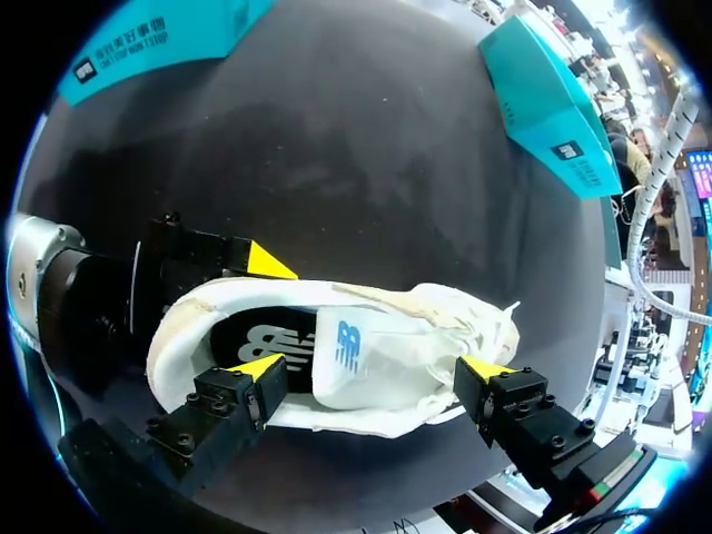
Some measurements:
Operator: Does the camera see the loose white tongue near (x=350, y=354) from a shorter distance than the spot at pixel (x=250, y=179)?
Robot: yes
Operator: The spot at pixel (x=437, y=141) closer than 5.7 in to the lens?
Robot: no
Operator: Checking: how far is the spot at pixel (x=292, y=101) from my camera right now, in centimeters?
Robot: 17.4
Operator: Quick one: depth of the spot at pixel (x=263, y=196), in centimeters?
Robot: 17.1
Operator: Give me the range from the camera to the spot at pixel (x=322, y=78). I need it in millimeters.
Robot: 182
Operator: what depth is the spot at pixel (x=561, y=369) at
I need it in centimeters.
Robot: 36.8
